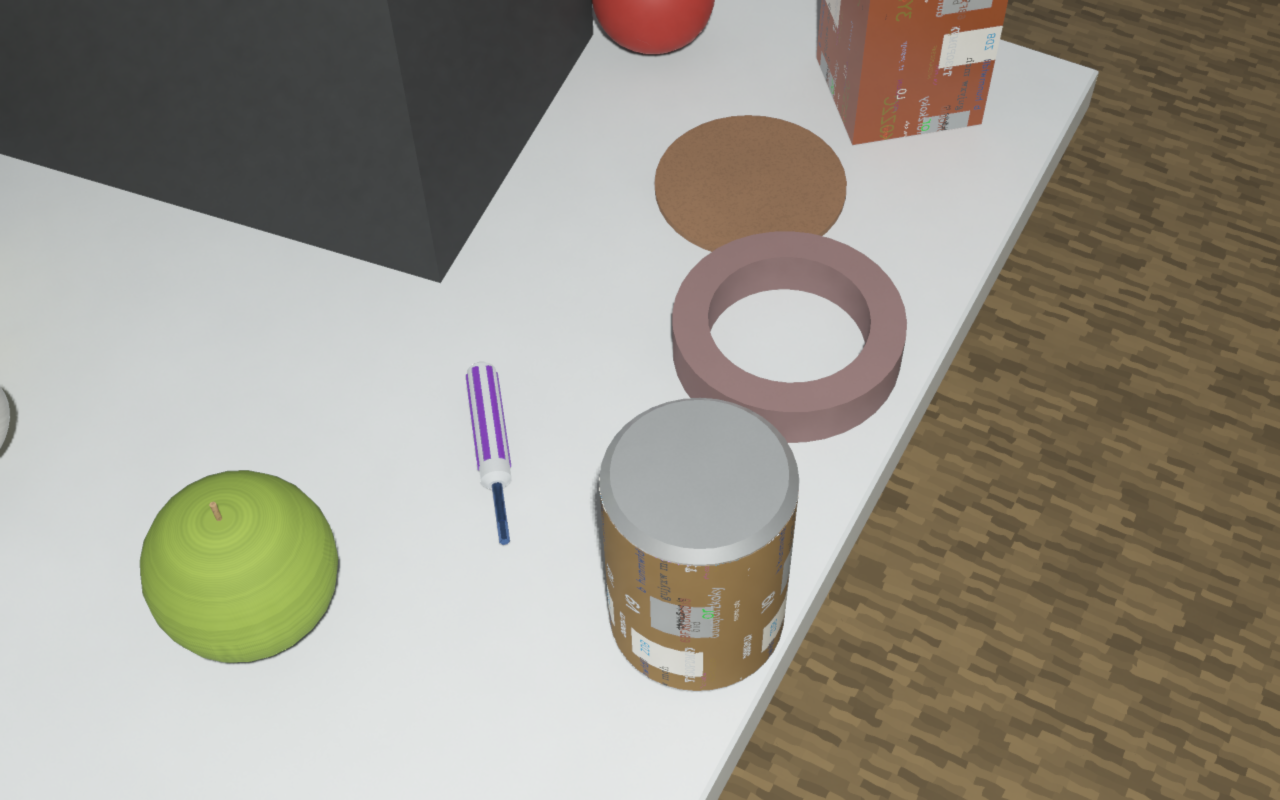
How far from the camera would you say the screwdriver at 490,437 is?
69.6 centimetres
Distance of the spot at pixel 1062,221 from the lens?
201.1 centimetres
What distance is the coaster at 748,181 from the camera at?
80.2 centimetres
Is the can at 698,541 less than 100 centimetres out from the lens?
Yes
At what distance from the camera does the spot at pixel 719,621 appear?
58.4 centimetres
